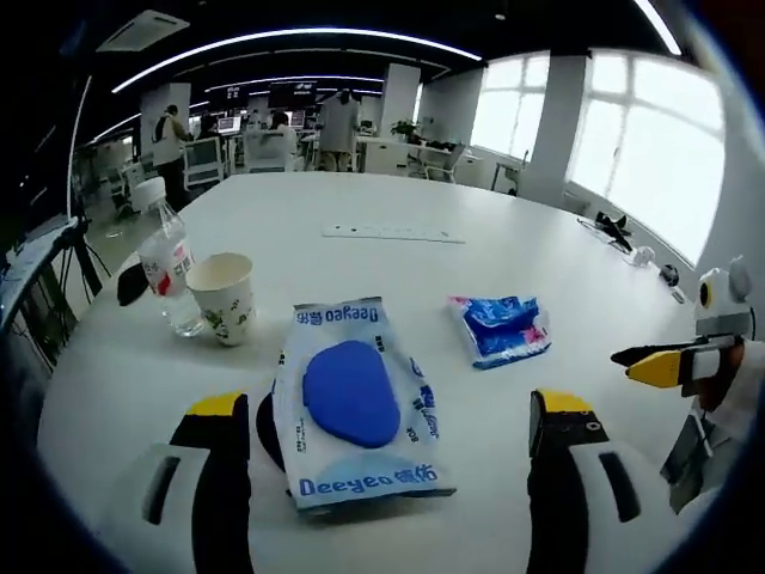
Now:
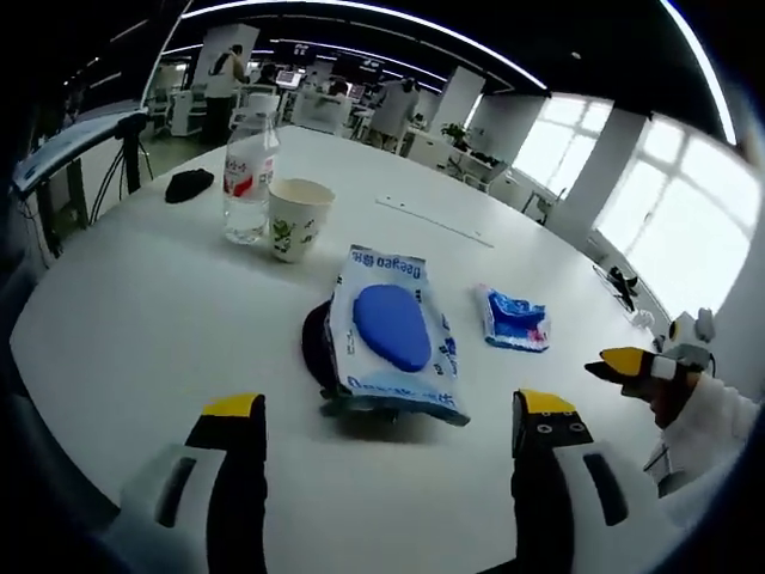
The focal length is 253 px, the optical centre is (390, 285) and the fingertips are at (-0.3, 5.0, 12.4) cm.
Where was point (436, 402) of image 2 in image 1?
[412, 481]
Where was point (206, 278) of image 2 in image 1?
[164, 383]
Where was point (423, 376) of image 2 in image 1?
[394, 448]
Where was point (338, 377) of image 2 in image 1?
[289, 485]
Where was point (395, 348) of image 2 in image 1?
[355, 425]
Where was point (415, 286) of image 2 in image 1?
[374, 332]
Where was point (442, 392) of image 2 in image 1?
[420, 464]
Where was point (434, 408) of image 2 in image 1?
[409, 493]
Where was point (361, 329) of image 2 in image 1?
[313, 412]
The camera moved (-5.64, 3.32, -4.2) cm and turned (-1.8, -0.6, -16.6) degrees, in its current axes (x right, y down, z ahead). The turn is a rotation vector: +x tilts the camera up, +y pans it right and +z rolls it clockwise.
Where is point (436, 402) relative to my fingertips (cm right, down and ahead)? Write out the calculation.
In image 1: (412, 481)
Lens distortion: too large to triangulate
Estimated depth ~ 16.2 cm
Right of the camera ~ 3.3 cm
Down from the camera ~ 8.2 cm
Offset = (right, down, depth) - fingertips = (3.3, 8.2, 16.2) - (-0.3, 5.0, 12.4) = (3.6, 3.2, 3.8) cm
Between the fingers? no
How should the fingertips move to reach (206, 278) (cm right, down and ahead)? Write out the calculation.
In image 1: (164, 383)
Lens distortion: too large to triangulate
Estimated depth ~ 21.2 cm
Right of the camera ~ -19.2 cm
Down from the camera ~ -0.8 cm
Offset = (right, down, depth) - fingertips = (-19.2, -0.8, 21.2) - (-0.3, 5.0, 12.4) = (-18.9, -5.8, 8.8) cm
Between the fingers? no
